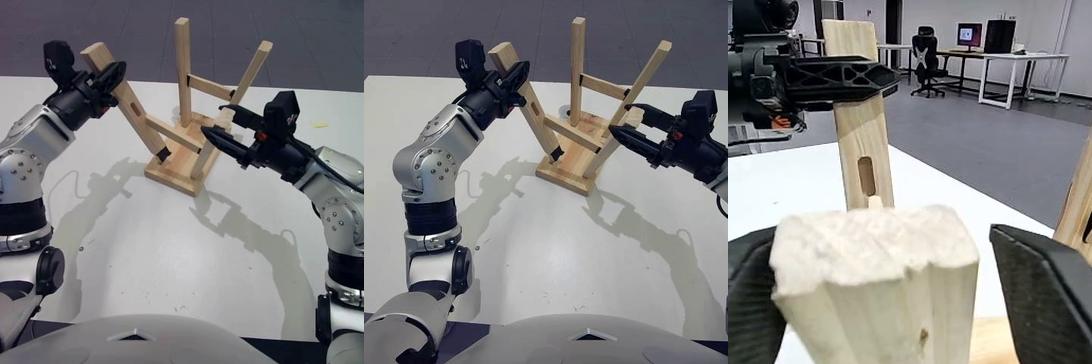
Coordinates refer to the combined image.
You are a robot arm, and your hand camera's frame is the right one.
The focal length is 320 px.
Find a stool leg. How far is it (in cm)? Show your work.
Position in the image: (897, 348)
Edges: (782, 313), (971, 330)
Apparent size = √((971 − 782)² + (330 − 313)²) = 190 px
Physical size ≈ 5.1 cm
Depth = focal length × physical size / apparent size = 320 × 5.1 / 190 = 8.6 cm
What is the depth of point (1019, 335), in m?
0.084
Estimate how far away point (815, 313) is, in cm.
7.3
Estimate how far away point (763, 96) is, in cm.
19.6
